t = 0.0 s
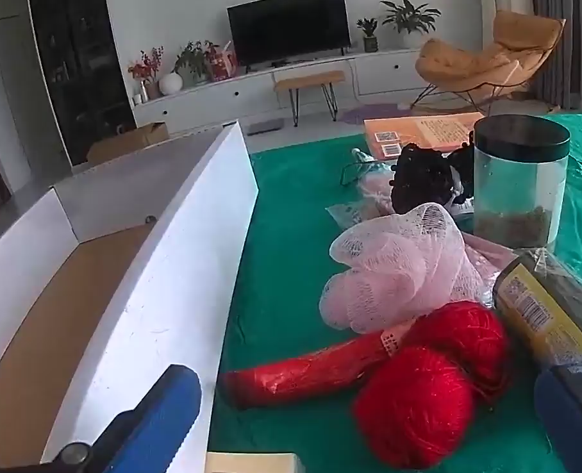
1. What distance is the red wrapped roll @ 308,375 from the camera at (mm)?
approx. 245 millimetres
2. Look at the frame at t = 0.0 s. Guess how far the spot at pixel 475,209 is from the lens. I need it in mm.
approx. 333 millimetres
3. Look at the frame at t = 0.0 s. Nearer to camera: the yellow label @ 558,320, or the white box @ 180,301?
the yellow label
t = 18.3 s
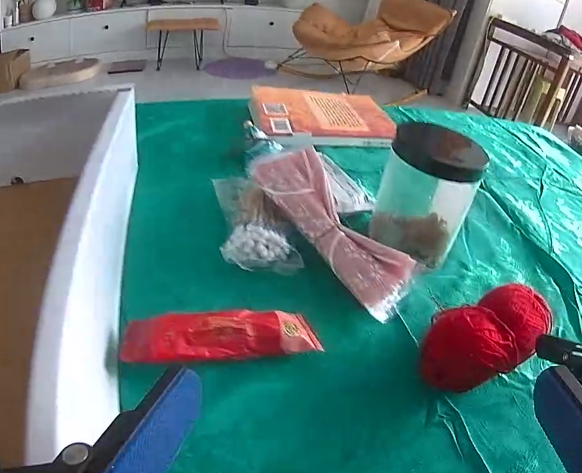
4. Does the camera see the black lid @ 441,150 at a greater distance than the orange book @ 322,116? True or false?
false
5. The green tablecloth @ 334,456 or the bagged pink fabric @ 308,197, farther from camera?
the bagged pink fabric
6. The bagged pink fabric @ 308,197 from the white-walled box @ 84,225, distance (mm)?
approx. 205 millimetres
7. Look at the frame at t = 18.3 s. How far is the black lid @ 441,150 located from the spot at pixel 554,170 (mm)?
approx. 483 millimetres
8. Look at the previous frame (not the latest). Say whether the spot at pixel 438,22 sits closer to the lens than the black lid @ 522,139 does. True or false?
false
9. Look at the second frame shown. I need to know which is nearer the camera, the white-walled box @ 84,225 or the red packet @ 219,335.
the white-walled box
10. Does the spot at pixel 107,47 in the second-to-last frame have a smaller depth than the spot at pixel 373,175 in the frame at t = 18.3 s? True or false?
false
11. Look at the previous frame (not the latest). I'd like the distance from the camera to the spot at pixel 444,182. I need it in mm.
approx. 341 millimetres
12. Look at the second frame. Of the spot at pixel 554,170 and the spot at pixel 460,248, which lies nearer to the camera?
the spot at pixel 460,248
